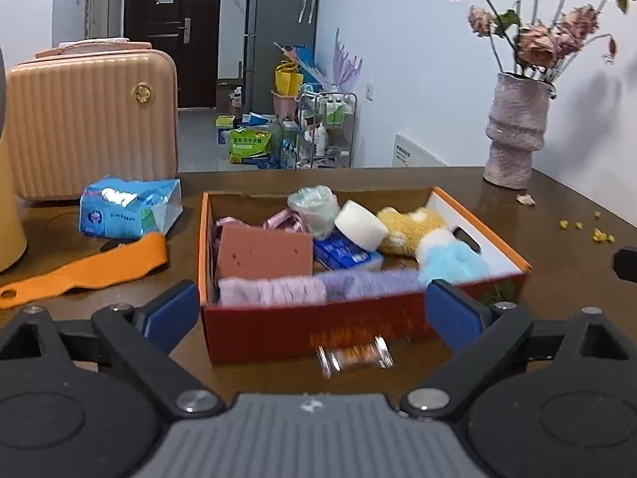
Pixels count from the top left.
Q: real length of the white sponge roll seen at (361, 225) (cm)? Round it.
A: 6 centimeters
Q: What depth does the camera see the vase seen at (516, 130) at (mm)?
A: 736 millimeters
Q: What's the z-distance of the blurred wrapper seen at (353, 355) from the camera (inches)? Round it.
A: 13 inches
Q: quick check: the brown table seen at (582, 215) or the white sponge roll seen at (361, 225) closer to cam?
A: The white sponge roll
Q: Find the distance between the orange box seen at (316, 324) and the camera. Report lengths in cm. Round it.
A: 32 centimeters
